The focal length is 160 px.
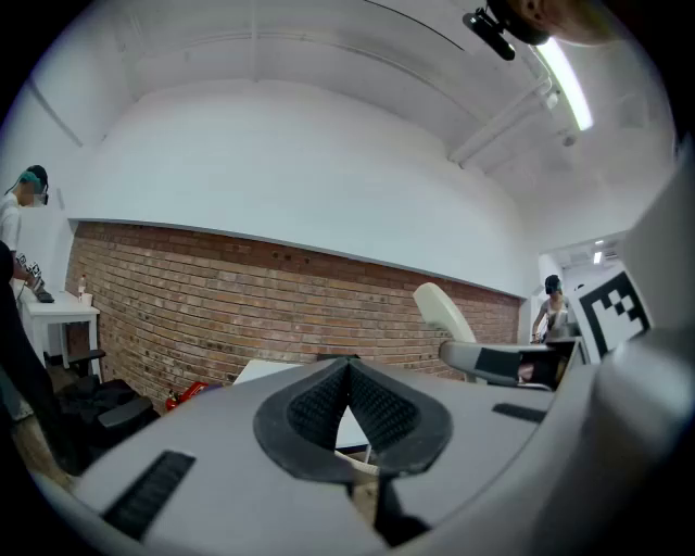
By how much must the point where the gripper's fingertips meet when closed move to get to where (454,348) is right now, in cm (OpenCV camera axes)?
(9.2, 1.3, 2.3)

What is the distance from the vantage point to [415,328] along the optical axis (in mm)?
1182

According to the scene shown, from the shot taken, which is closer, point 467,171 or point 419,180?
point 419,180

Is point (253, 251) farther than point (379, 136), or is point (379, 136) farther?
point (379, 136)

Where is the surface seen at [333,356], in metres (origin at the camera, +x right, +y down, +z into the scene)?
(-0.090, 0.488, 0.958)

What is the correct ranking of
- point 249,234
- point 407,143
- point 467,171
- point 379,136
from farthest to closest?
1. point 467,171
2. point 407,143
3. point 379,136
4. point 249,234

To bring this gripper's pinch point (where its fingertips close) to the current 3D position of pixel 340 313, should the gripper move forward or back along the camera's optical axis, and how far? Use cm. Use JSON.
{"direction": "forward", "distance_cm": 91.7}

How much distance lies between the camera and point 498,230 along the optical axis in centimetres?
160.6

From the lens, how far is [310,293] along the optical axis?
3.236 feet

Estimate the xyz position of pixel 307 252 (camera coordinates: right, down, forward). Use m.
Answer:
(-0.256, -0.164, 1.012)

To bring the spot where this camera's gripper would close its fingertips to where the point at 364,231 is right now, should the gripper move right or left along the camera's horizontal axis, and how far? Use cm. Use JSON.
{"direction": "right", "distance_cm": 9.1}

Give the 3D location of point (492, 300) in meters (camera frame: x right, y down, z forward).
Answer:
(1.725, 0.264, 1.585)

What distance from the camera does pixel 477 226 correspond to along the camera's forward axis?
1.42 m

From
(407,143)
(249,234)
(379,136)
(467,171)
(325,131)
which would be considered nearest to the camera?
(249,234)

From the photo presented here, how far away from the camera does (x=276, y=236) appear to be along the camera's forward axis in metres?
0.83

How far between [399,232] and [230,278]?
111.1 centimetres

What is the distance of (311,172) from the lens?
0.93 meters

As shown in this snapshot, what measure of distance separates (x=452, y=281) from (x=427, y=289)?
57.34 inches

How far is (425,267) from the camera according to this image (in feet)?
3.62

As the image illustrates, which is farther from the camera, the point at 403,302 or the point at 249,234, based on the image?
the point at 403,302

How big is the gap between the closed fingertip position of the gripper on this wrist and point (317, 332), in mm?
924

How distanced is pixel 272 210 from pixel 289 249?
25.7 cm

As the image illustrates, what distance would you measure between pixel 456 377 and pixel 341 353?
1.22 meters

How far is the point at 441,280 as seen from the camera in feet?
4.35

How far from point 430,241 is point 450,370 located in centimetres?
117.9

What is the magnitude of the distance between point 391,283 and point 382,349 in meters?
0.47

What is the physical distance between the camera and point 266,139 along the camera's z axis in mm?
862
